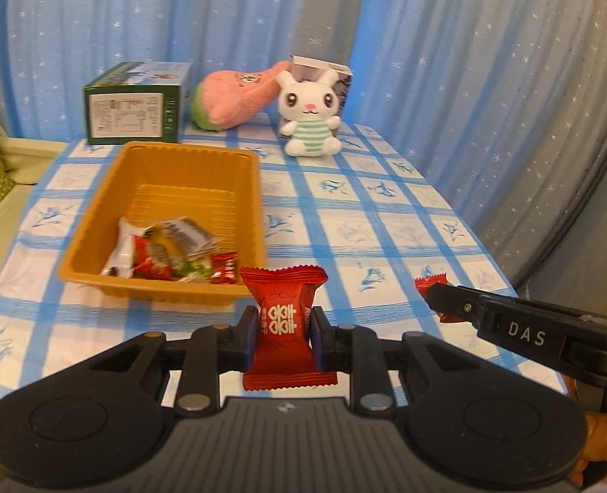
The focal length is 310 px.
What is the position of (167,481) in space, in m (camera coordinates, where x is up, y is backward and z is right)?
(-0.039, -0.037, -0.022)

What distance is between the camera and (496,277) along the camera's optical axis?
0.496 meters

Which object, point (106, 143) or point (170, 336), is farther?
point (106, 143)

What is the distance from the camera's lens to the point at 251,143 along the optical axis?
0.634 metres

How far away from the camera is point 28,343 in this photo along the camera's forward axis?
221 mm

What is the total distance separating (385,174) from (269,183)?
0.282 meters

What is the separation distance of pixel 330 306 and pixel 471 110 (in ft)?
2.658

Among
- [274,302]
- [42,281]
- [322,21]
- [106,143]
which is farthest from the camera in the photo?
[322,21]

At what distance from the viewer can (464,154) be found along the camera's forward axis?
963 millimetres

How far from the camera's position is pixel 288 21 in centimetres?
68.5

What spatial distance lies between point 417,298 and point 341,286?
114mm

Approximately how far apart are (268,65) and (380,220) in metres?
0.619

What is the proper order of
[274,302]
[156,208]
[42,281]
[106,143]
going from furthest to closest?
[106,143], [156,208], [42,281], [274,302]

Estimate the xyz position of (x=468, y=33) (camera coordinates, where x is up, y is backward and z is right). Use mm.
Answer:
(622, -665, 502)

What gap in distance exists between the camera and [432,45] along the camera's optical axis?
2.292ft

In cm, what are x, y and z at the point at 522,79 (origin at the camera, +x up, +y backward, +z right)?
(55.7, -75.0, 76.2)

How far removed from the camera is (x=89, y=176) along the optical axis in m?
0.433

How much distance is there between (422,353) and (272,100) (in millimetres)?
670

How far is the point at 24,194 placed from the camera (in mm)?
781

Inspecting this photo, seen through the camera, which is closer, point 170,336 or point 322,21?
point 170,336

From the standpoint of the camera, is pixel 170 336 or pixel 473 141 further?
pixel 473 141

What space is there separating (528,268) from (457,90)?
91.7 centimetres

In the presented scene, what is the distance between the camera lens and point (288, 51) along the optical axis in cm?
73.0
